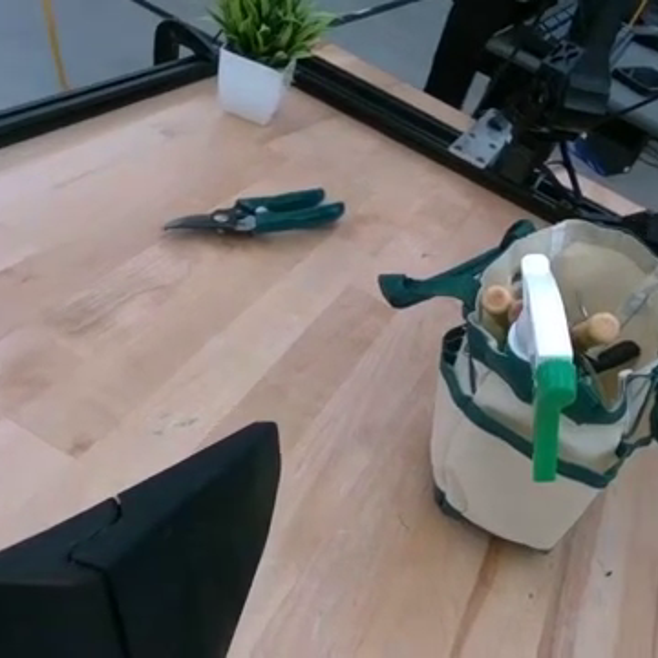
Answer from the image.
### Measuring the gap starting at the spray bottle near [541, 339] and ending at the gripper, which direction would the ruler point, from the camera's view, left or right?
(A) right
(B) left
(B) left

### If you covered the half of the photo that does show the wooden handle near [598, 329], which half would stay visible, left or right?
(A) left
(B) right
(A) left

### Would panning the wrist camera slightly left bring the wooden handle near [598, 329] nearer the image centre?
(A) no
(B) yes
(A) no

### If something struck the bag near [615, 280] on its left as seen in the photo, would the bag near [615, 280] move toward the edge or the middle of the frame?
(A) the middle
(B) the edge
(B) the edge

